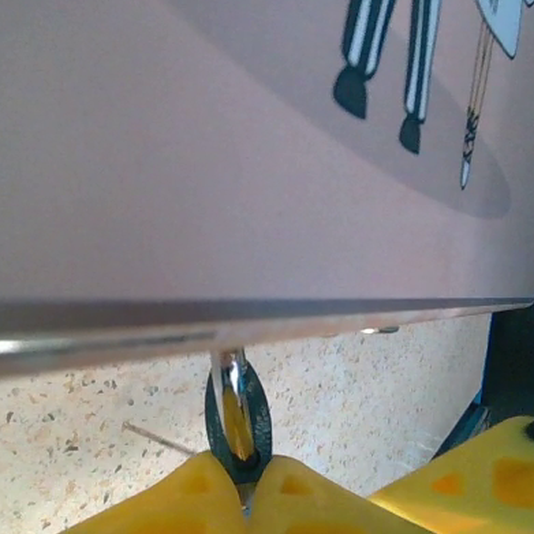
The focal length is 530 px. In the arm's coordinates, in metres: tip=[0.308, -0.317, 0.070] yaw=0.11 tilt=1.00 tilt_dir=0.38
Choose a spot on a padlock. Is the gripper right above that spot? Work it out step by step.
Padlock: at (238, 429)
Going straight down, the gripper lands at: (44, 404)
Offset right in the image ≈ 0.002 m
Offset up in the image ≈ 0.009 m (measured parallel to the ground, though from here the point appears below the landing spot)
Image right, in the arm's axes = (cos(yaw), sin(yaw)) = (cos(0.11), sin(0.11)) = (0.994, 0.110)
Image up, in the arm's axes = (-sin(yaw), cos(yaw)) = (-0.110, 0.994)
Move = offset right * image right + offset up * image up = 0.002 * (0.994, 0.110) + 0.009 * (-0.110, 0.994) = (0.001, 0.009) m
Goal = tip + move = (0.308, -0.317) + (0.001, 0.009) = (0.309, -0.308) m
Length of the move = sqrt(0.001^2 + 0.009^2) = 0.009 m
Lined up (within 0.02 m)? 0.009 < 0.02, so yes
